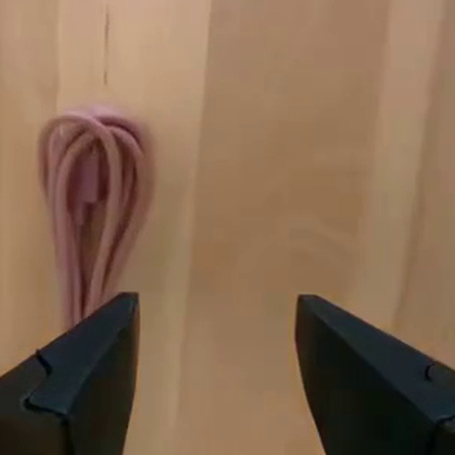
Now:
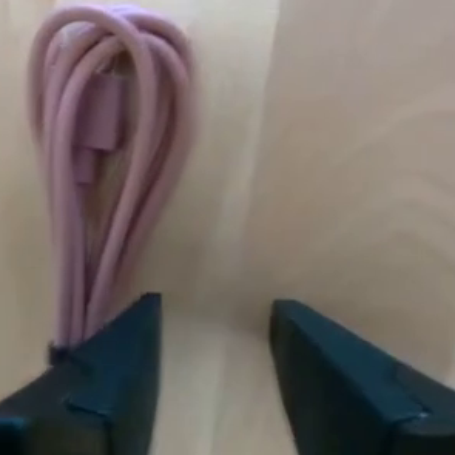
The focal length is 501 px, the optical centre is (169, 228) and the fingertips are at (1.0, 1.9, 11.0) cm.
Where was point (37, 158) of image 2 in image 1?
[46, 209]
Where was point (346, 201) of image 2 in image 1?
[259, 226]
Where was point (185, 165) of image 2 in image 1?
[148, 210]
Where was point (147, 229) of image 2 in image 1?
[124, 255]
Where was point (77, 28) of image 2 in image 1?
[68, 125]
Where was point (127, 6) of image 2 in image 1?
[100, 108]
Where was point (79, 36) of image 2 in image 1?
[69, 130]
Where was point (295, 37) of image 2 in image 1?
[216, 116]
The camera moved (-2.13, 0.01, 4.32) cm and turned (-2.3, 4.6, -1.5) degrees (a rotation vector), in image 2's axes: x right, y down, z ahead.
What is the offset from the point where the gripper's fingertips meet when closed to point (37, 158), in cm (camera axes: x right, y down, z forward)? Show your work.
Match in image 1: (46, 209)
Lens distortion: small
Without the rotation = (46, 209) rotated by (2.3, -4.6, 1.5) degrees = (3, 184)
Disparity in x = 3 - 37 = -34 px
Pixels from centre = 3 - 169 = -166 px
Depth = (focal length * move right - pixels from centre * move ahead) / disparity = (501 * (-2.13) - (-166) * 4.32) / (-34) = (-1067.13 - (-717.12)) / (-34) = -350.01 / (-34) = 10.3 cm
Right of the camera = (x - centre x) * depth / focal length = (37 - 169) * 10.3 / 501 = -2.7 cm
Down from the camera = (y - centre y) * depth / focal length = (158 - 228) * 10.3 / 501 = -1.4 cm
Offset = (right, down, depth) - fingertips = (-2.7, -1.4, 10.3) - (1.0, 1.9, 11.0) = (-3.7, -3.3, -0.7) cm
If I closed now, would that point be between the fingertips? no
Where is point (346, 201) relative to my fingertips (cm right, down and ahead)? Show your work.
Match in image 1: (259, 226)
Lens distortion: small
Without the rotation = (259, 226) rotated by (2.3, -4.6, 1.5) degrees = (218, 208)
Disparity in x = 218 - 346 = -128 px
Pixels from centre = 218 - 169 = 49 px
Depth = (focal length * move right - pixels from centre * move ahead) / disparity = (501 * (-2.13) - 49 * 4.32) / (-128) = (-1067.13 - 211.68) / (-128) = -1278.81 / (-128) = 10.0 cm
Right of the camera = (x - centre x) * depth / focal length = (346 - 169) * 10.0 / 501 = 3.5 cm
Down from the camera = (y - centre y) * depth / focal length = (201 - 228) * 10.0 / 501 = -0.5 cm
Offset = (right, down, depth) - fingertips = (3.5, -0.5, 10.0) - (1.0, 1.9, 11.0) = (2.5, -2.4, -1.0) cm
If I closed now, would that point be between the fingertips? no
